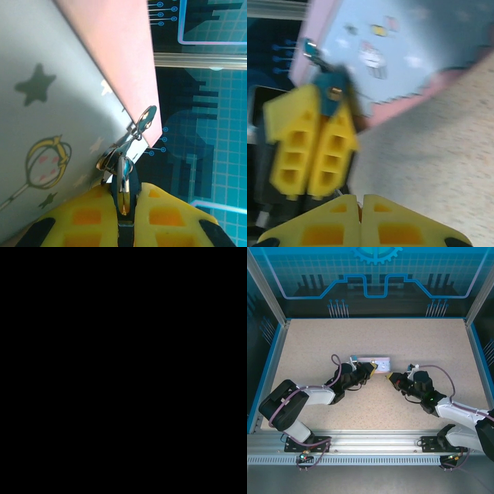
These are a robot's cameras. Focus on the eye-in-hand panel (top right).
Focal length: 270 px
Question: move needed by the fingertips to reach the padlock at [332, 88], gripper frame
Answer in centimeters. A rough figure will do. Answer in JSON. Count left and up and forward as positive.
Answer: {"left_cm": 2, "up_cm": 2, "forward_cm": 7}

